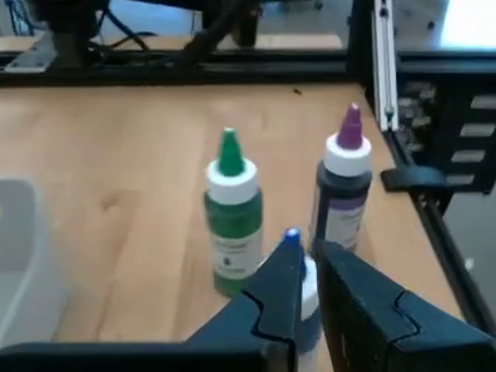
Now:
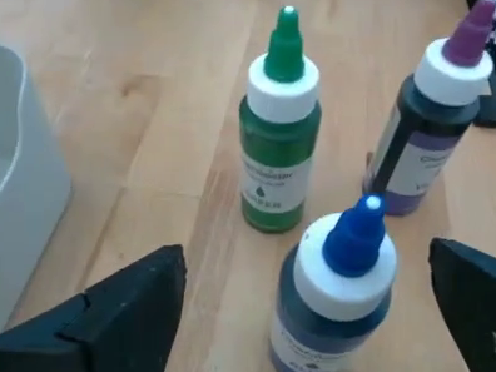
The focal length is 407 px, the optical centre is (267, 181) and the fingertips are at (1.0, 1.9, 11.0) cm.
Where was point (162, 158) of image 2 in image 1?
[143, 253]
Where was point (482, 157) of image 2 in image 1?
[397, 214]
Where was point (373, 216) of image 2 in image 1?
[293, 241]
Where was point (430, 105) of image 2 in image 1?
[338, 179]
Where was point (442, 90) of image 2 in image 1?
[342, 167]
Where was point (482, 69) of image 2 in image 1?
[364, 149]
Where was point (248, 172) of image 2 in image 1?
[216, 247]
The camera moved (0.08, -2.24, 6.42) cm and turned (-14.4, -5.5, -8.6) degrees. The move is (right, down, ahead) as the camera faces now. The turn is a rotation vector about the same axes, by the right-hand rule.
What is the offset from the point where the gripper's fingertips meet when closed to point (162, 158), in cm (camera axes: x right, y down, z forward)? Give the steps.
In image 1: (143, 253)
Lens distortion: small
With the camera's turn undone = (143, 253) rotated by (14.4, 5.5, 8.6) degrees = (184, 134)
Parallax in y = 134 - 158 = -24 px
Pixels from centre = 134 - 181 = -47 px
Depth = (focal length * move down - pixels from centre * move ahead) / parallax = (407 * (-2.24) - (-47) * 6.42) / (-24) = (-911.68 - (-301.74)) / (-24) = -609.94 / (-24) = 25.4 cm
Right of the camera = (x - centre x) * depth / focal length = (162 - 267) * 25.4 / 407 = -6.6 cm
Down from the camera = (y - centre y) * depth / focal length = (158 - 181) * 25.4 / 407 = -1.4 cm
From the fingertips = (right, down, depth) - fingertips = (-6.6, -1.4, 25.4) - (1.0, 1.9, 11.0) = (-7.6, -3.3, 14.4) cm
Would the fingertips close on that exact spot? no
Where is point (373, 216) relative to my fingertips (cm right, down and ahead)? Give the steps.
In image 1: (293, 241)
Lens distortion: small
With the camera's turn undone = (293, 241) rotated by (14.4, 5.5, 8.6) degrees = (331, 145)
Parallax in y = 145 - 216 = -71 px
Pixels from centre = 145 - 181 = -36 px
Depth = (focal length * move down - pixels from centre * move ahead) / parallax = (407 * (-2.24) - (-36) * 6.42) / (-71) = (-911.68 - (-231.12)) / (-71) = -680.56 / (-71) = 9.6 cm
Right of the camera = (x - centre x) * depth / focal length = (373 - 267) * 9.6 / 407 = 2.5 cm
Down from the camera = (y - centre y) * depth / focal length = (216 - 181) * 9.6 / 407 = 0.8 cm
From the fingertips = (right, down, depth) - fingertips = (2.5, 0.8, 9.6) - (1.0, 1.9, 11.0) = (1.5, -1.1, -1.4) cm
Would the fingertips close on that exact spot? maybe
